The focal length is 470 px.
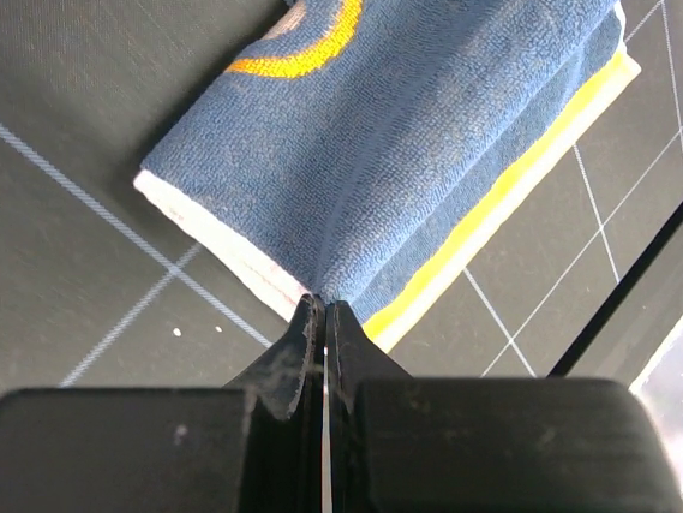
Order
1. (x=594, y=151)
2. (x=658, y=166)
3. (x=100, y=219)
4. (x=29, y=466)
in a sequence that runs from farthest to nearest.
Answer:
(x=658, y=166)
(x=594, y=151)
(x=100, y=219)
(x=29, y=466)

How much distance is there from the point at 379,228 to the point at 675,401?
571mm

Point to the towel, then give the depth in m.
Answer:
(407,138), 0.149 m

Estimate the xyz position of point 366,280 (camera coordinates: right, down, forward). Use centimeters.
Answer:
(0.8, 0.8, 15.0)

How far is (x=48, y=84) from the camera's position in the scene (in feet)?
0.476

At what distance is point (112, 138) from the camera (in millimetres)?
160

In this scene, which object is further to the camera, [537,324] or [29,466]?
[537,324]

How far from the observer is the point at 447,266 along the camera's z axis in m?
0.254

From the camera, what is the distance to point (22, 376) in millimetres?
170

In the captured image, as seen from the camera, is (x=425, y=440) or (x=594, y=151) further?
(x=594, y=151)

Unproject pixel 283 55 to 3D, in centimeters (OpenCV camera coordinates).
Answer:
(-2.0, -6.9, 16.0)

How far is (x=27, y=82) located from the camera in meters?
0.142

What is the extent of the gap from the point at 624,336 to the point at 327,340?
40.7 centimetres

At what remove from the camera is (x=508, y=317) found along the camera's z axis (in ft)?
1.050

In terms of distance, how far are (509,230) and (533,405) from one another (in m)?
0.273

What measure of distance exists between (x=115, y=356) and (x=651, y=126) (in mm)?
372

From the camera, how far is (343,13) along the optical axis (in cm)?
16.3

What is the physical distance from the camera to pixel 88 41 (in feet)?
0.482
